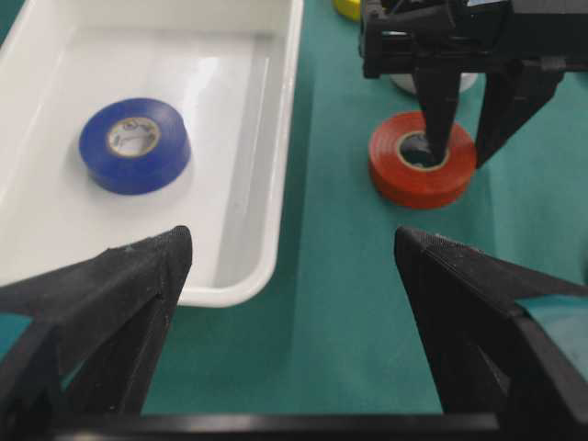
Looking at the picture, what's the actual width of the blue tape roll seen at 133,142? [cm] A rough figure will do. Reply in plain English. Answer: Edge to edge, the blue tape roll seen at 133,142 spans 7 cm.
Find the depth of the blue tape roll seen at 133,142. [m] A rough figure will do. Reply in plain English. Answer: In this image, the depth of the blue tape roll seen at 133,142 is roughly 0.42 m.
